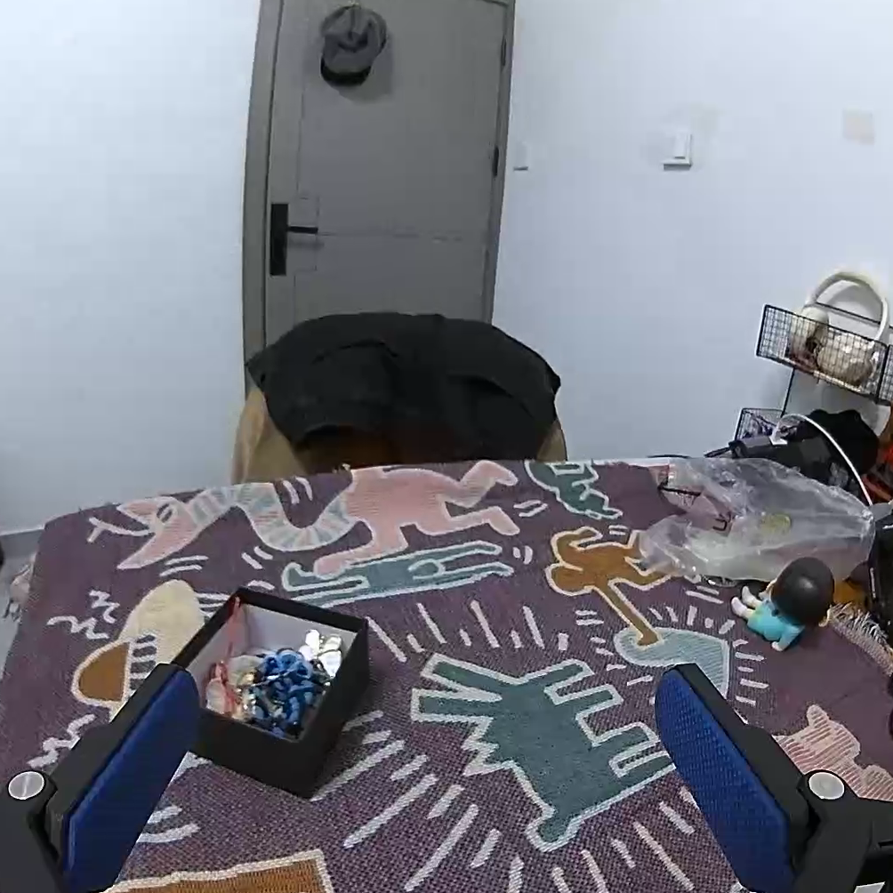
Would nudging the camera rightward bring the black box at (283, 761) closer to the middle of the view?
No.
If this photo were flipped horizontally, which side would the black box at (283, 761) be on, left or right?
Right.
